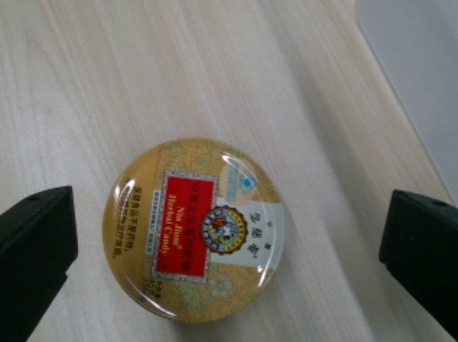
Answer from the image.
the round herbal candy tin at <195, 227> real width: 3 inches
